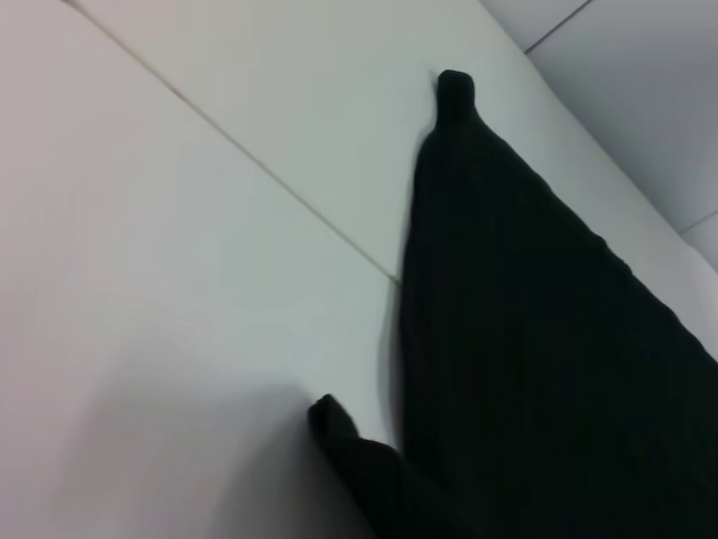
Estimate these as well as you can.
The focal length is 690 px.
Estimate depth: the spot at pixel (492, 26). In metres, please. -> around 0.807 m
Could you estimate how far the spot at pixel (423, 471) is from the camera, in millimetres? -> around 308 mm
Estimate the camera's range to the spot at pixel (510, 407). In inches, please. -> around 15.3 in
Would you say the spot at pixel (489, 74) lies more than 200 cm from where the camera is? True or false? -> false
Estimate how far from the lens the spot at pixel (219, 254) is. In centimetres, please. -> around 28.8 cm
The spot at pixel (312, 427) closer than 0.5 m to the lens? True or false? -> true
